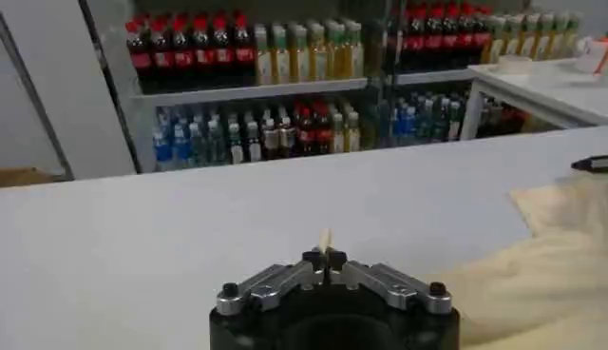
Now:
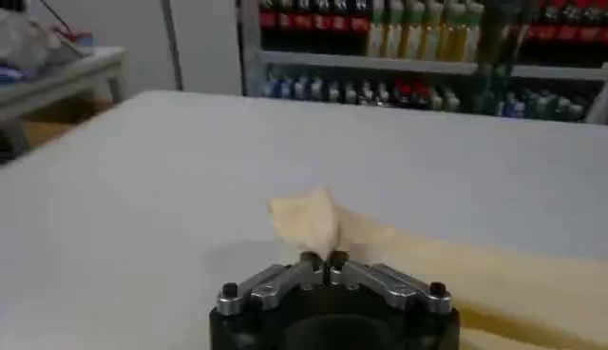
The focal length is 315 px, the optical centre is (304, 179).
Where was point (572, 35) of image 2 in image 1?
[438, 44]
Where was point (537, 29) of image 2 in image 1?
[410, 41]
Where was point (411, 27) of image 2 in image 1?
[298, 50]
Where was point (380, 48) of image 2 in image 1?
[271, 75]
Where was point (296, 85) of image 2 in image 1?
[191, 125]
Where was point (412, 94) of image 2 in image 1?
[313, 115]
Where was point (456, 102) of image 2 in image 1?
[356, 116]
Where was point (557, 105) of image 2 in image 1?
[440, 104]
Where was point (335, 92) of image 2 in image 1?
[235, 126]
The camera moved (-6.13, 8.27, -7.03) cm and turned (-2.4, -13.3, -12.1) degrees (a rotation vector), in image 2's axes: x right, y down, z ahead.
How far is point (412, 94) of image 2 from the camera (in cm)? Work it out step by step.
In image 1: (313, 115)
Lens distortion: small
With the camera's turn undone = (313, 115) rotated by (2.4, 13.3, 12.1) degrees = (404, 110)
Parallax in y = 110 - 94 = 16 px
Pixels from centre = 110 - 179 = -69 px
Depth = (focal length * move down - pixels from centre * move ahead) / parallax = (315 * 8.27 - (-69) * (-7.03)) / 16 = (2605.05 - 485.07) / 16 = 2119.98 / 16 = 132.5 cm
